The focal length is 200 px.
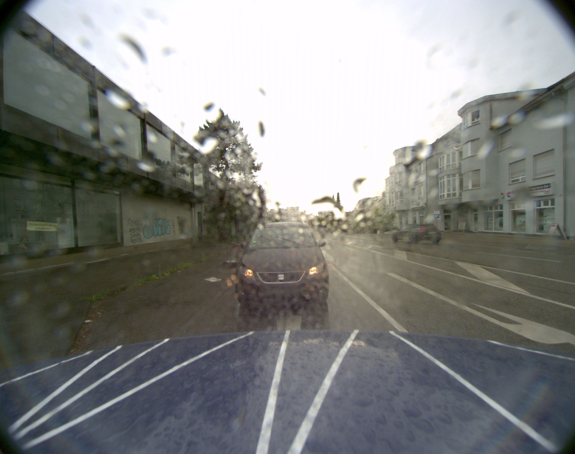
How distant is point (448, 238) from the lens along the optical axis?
1293 centimetres

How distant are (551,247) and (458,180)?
38.4ft

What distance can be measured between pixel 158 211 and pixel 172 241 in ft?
8.02

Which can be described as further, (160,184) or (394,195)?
(394,195)

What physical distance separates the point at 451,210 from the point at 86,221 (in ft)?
103

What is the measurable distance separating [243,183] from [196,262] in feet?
70.7

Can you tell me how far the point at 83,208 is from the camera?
32.3ft

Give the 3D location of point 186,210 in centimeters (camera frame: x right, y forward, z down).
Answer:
(-826, 1630, -154)

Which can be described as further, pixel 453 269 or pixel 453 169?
pixel 453 169

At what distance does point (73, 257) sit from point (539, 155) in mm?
27421

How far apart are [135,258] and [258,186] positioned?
21.4 metres

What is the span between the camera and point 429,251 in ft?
37.9

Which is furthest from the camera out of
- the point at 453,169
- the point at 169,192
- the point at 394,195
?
the point at 394,195

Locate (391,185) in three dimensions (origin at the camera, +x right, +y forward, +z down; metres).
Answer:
(16.36, 32.11, -6.96)

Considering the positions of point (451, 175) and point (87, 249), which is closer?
point (87, 249)

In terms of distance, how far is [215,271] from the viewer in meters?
7.66

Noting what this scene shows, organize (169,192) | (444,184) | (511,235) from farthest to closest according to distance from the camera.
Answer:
(444,184), (511,235), (169,192)

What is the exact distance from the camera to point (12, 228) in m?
7.23

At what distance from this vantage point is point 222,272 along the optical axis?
756cm

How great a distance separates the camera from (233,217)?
22261 millimetres

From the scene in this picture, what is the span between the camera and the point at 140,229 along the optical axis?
36.8 ft

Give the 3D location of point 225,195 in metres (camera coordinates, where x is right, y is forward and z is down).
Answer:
(-6.66, 21.13, -3.49)

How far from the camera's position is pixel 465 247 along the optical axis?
12492 mm
